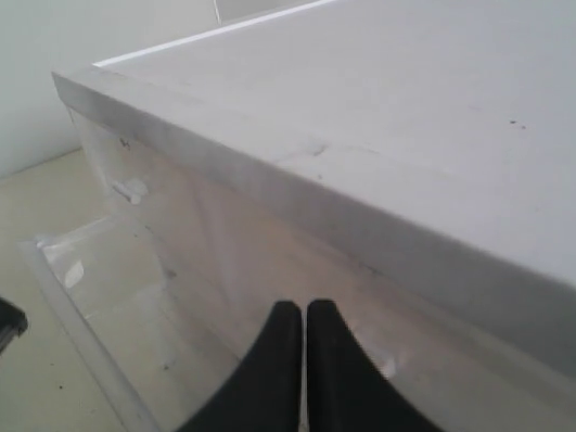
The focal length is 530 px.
Operator: From the camera, how far is the surface at 426,431?
Robot: approx. 69 millimeters
Operator: From the camera, how far is the surface at 340,9?
Robot: approx. 315 millimeters
Operator: From the camera, how far is the surface at 489,62?
Robot: approx. 183 millimeters
